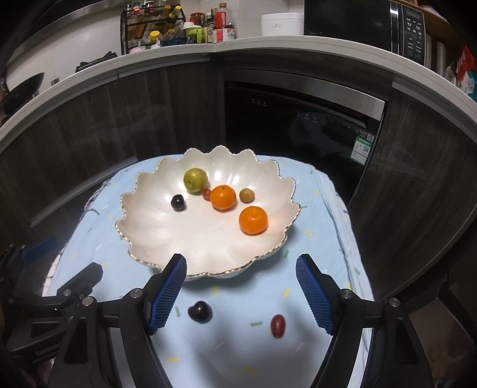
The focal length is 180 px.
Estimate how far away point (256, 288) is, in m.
0.227
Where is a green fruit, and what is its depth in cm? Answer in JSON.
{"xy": [196, 179], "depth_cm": 33.2}
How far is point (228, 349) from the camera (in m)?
0.166
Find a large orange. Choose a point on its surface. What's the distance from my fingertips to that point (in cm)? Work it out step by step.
Where the fingertips would meet: pixel (242, 256), depth ≈ 12.9 cm
Large orange: pixel (252, 218), depth ≈ 26.8 cm
Ahead = object depth − fingertip depth = 26.8 − 12.9 = 13.9 cm
Right of the fingertips ≈ 1.5 cm
Down from the fingertips ≈ -1.7 cm
Distance = √(ahead² + right² + down²) = √(13.9² + 1.5² + (-1.7)²) = 14.1 cm
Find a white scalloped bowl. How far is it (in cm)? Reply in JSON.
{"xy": [207, 236], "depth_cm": 28.4}
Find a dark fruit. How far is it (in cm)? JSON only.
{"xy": [199, 313], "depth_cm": 18.4}
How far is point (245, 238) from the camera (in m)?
0.280
